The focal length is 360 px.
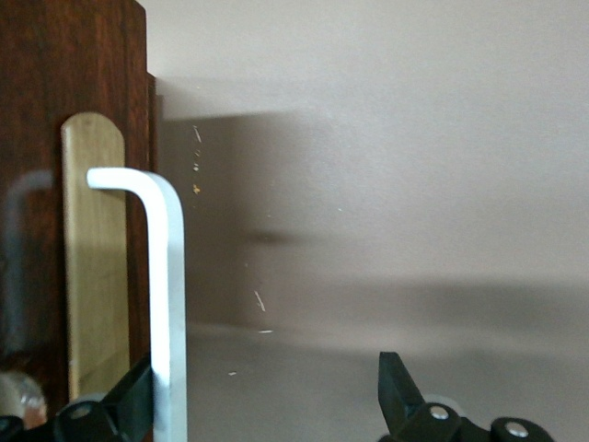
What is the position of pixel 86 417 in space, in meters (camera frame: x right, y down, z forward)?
(-0.062, 0.056, 0.103)

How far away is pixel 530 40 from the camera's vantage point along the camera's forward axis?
0.746 feet

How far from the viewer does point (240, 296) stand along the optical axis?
286mm

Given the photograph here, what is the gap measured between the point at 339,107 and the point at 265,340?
18.7 centimetres

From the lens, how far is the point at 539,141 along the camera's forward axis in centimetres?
22.9

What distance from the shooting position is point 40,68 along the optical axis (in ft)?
0.422

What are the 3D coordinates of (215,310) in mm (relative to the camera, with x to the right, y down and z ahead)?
(-67, 70, 292)

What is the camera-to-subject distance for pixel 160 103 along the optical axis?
29.2 centimetres

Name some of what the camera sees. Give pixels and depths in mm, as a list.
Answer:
- handle bar [166,295]: 126 mm

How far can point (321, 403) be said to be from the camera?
0.275 m

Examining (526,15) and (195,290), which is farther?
(195,290)

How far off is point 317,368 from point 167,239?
192mm

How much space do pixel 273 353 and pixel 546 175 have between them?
0.230 m

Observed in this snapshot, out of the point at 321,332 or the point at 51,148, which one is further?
the point at 321,332

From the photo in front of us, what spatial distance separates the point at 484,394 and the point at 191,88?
1.035 feet

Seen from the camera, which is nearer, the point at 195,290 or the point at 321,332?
the point at 321,332

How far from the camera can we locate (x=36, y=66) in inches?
5.02

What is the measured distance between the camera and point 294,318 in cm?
27.6
